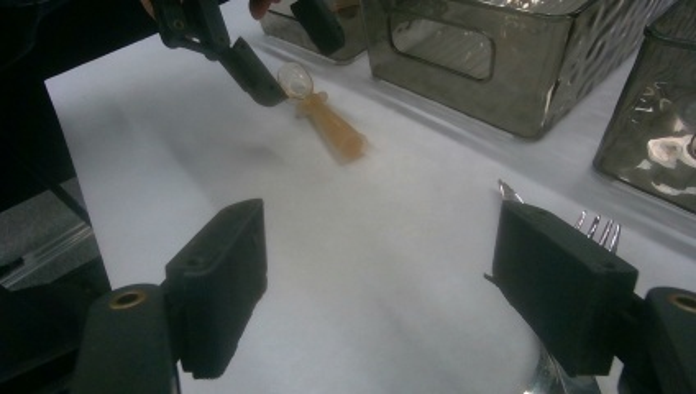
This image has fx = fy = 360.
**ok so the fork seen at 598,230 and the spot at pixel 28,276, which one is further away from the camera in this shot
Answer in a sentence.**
Comparing the spot at pixel 28,276 and the fork seen at 598,230, the more distant object is the spot at pixel 28,276.

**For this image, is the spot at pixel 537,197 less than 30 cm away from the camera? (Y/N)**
Y

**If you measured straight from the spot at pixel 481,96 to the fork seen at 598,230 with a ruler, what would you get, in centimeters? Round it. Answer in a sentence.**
In the real scene, the spot at pixel 481,96 and the fork seen at 598,230 are separated by 10 cm, point to point.

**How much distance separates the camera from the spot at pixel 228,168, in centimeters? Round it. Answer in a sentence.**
The distance from the camera to the spot at pixel 228,168 is 26 cm.

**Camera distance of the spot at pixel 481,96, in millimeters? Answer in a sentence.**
The distance from the camera to the spot at pixel 481,96 is 223 mm.

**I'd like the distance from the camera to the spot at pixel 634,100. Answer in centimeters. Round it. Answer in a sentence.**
Measured from the camera, the spot at pixel 634,100 is 16 cm away.

